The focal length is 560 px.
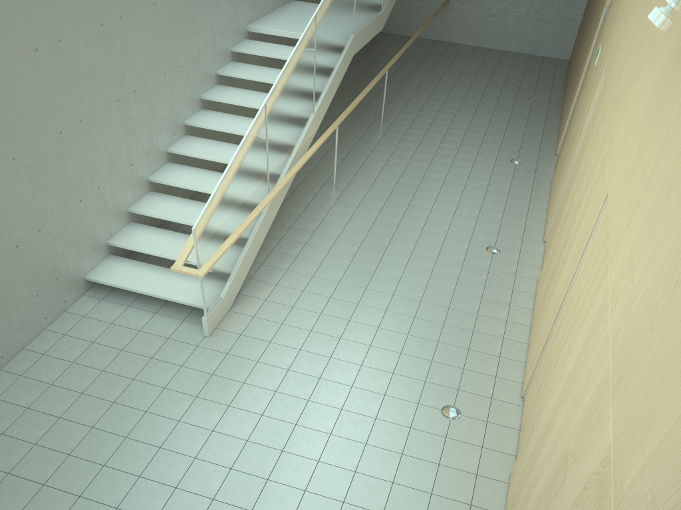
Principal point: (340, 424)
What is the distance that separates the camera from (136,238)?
631cm

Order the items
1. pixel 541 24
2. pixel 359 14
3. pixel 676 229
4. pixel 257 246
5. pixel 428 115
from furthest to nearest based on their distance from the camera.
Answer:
1. pixel 541 24
2. pixel 428 115
3. pixel 359 14
4. pixel 257 246
5. pixel 676 229

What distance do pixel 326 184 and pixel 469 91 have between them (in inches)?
210

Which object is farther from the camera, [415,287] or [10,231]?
[415,287]

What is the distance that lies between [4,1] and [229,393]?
3.46 metres

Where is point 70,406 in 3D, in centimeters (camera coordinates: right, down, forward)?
(-239, -16, 499)

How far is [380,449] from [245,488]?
3.91ft

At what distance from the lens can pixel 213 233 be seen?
5.29 meters

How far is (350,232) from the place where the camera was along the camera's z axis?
7.31 meters

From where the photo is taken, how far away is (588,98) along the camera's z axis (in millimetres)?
6686

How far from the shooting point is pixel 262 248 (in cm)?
693

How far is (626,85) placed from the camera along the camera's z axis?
430 cm

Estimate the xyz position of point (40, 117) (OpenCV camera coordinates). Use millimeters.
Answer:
(-2623, -2689, 4946)

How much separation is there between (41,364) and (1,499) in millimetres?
1538

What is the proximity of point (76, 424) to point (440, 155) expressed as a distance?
726cm

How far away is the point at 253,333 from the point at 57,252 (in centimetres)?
205

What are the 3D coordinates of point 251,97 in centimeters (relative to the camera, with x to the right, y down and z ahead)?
(-116, -423, 730)

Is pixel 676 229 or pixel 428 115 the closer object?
pixel 676 229

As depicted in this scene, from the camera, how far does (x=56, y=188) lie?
5.33m

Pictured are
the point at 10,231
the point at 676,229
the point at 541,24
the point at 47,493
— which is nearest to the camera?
the point at 676,229

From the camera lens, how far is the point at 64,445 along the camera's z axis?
469cm

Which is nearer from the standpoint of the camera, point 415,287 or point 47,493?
point 47,493

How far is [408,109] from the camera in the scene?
10478 millimetres
